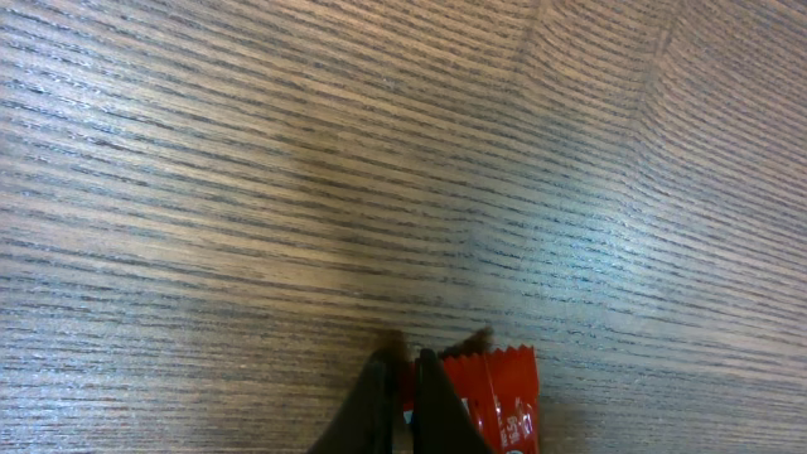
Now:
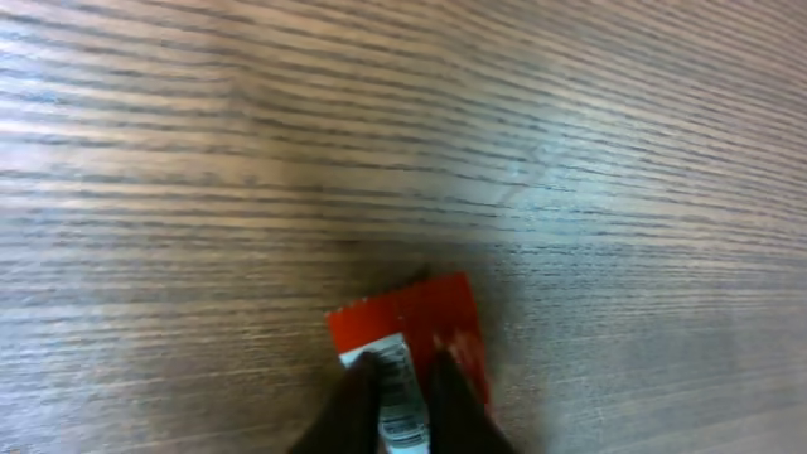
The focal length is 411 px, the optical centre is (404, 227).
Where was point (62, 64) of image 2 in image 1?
[369, 217]
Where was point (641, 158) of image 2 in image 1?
[758, 302]
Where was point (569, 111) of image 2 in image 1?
[705, 262]
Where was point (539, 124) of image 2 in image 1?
[679, 271]
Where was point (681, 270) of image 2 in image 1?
[785, 403]
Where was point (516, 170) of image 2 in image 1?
[655, 307]
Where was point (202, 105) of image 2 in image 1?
[446, 248]
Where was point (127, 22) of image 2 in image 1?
[415, 190]
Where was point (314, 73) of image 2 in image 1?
[524, 227]
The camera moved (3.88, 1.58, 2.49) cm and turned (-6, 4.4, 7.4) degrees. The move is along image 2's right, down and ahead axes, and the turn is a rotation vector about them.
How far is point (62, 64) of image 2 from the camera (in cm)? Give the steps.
Match in image 1: (369, 217)
Lens distortion: small
With the camera's turn undone = (369, 217) rotated by (6, -4.4, -7.4) degrees = (333, 180)
Shift in x = 333 - 62 = 271 px
Pixels from centre = 333 - 404 = -71 px
Depth = (focal length * move right - pixels from centre * move ahead) / shift = (411 * 3.88 - (-71) * 2.49) / 271 = (1594.68 - (-176.79)) / 271 = 1771.47 / 271 = 6.5 cm
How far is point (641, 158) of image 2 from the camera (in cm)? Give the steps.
Match in image 1: (758, 302)
Lens distortion: small
With the camera's turn undone = (758, 302) rotated by (6, -4.4, -7.4) degrees = (707, 214)
Shift in x = 707 - 641 = 66 px
Pixels from centre = 707 - 404 = 303 px
Depth = (focal length * move right - pixels from centre * move ahead) / shift = (411 * 3.88 - 303 * 2.49) / 66 = (1594.68 - 754.47) / 66 = 840.21 / 66 = 12.7 cm
